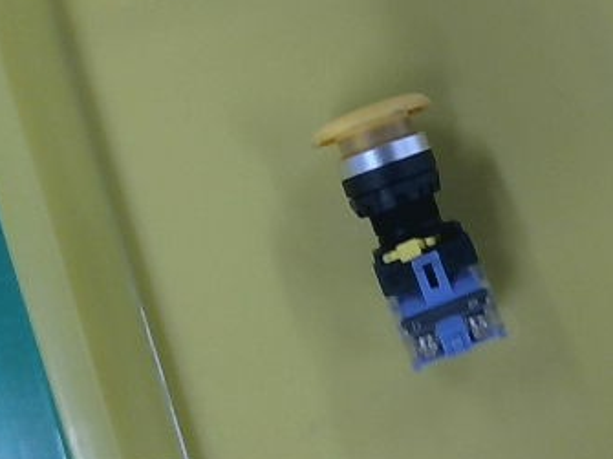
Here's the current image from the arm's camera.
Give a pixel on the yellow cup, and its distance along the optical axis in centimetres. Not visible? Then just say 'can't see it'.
can't see it
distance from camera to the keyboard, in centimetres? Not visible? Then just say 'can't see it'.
can't see it
